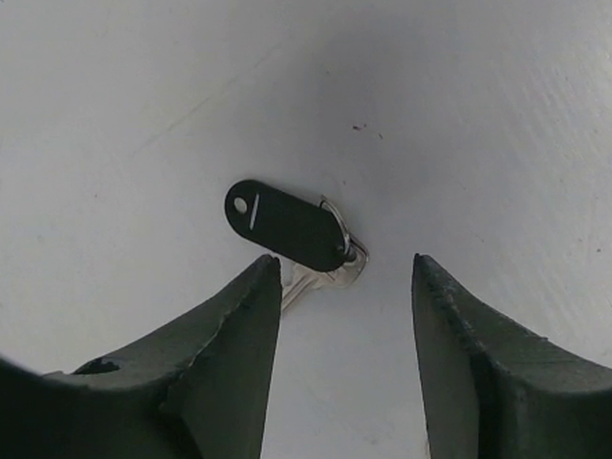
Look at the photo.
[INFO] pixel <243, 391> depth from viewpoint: 9.7cm
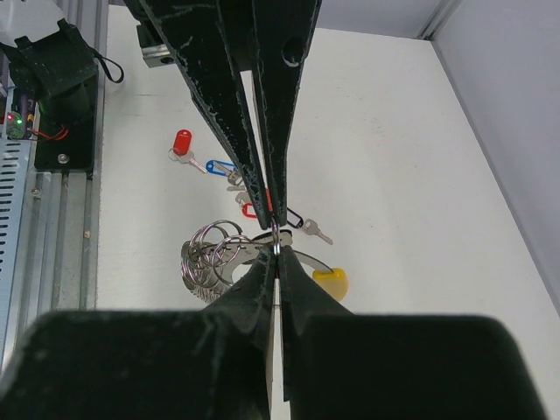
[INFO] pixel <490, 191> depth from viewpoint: 65.0cm
